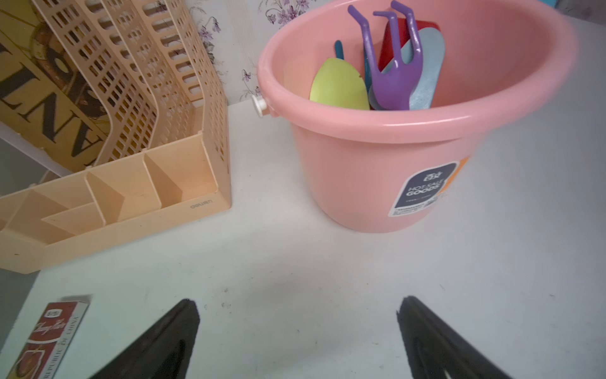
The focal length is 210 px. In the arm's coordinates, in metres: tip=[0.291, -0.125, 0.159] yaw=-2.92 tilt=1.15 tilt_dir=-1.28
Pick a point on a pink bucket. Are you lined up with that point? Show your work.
Pink bucket: at (360, 171)
Spot straight below the gripper: (323, 341)
Error right in the image: about 0.044 m
Error up in the image: about 0.089 m
Image right, in the arm's axes = (cos(yaw), sin(yaw)) = (cos(-2.92), sin(-2.92)) = (-0.976, -0.220)
Image up, in the arm's axes = (-sin(yaw), cos(yaw)) = (0.220, -0.976)
Move = error right * image right + error up * image up = 0.044 * (-0.976, -0.220) + 0.089 * (0.220, -0.976) = (-0.023, -0.097) m
Goal = tip + move = (0.291, -0.125) + (-0.023, -0.097) = (0.268, -0.222) m
Distance to move = sqrt((-0.023)^2 + (-0.097)^2) = 0.100 m
Lined up (within 0.02 m)? 0.100 >= 0.02, so no
